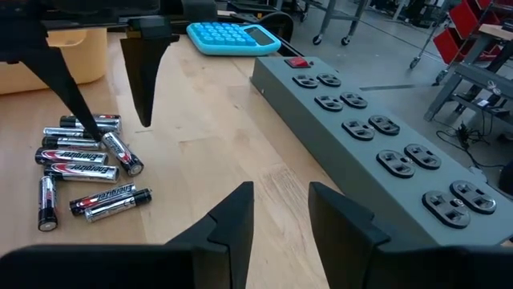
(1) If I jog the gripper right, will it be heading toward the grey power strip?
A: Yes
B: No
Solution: A: Yes
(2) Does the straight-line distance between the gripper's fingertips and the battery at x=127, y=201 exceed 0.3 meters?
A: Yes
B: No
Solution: B: No
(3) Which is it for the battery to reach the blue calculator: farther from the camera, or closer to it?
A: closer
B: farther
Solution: B: farther
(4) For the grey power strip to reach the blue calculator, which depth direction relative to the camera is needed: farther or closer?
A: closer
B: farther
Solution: B: farther
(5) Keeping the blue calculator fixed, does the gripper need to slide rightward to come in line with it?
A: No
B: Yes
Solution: A: No
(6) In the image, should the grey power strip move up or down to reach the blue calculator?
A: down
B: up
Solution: B: up
